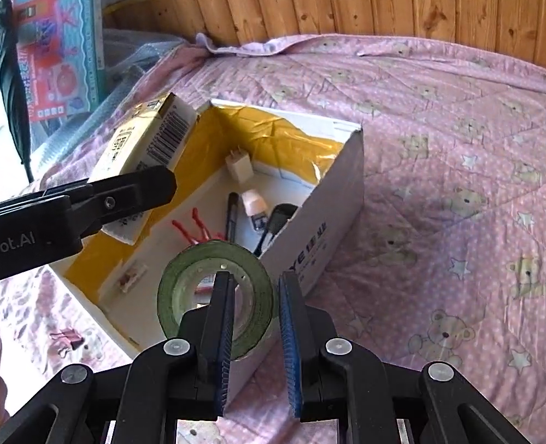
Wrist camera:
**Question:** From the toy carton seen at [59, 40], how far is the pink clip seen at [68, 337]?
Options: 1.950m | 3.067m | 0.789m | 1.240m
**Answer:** 0.789m

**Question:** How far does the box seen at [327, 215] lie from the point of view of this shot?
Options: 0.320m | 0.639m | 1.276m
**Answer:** 0.320m

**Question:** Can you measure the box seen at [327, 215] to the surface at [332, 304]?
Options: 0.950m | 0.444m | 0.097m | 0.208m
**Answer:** 0.097m

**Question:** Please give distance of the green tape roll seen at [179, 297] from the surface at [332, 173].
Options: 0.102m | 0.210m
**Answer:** 0.210m

